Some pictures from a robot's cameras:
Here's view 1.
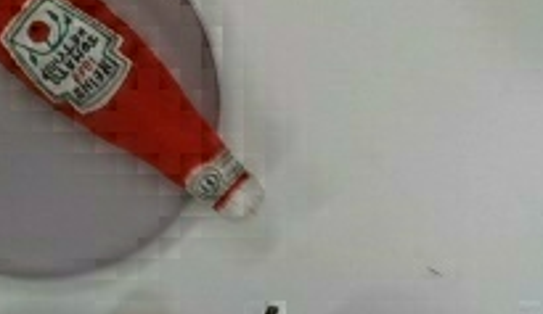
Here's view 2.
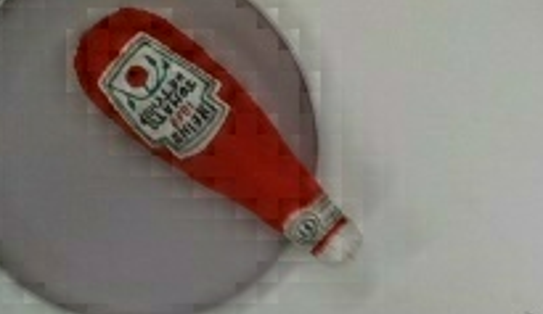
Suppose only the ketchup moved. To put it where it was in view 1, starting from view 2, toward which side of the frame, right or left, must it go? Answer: left
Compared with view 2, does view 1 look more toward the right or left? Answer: right
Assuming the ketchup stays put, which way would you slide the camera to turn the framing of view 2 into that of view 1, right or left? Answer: right
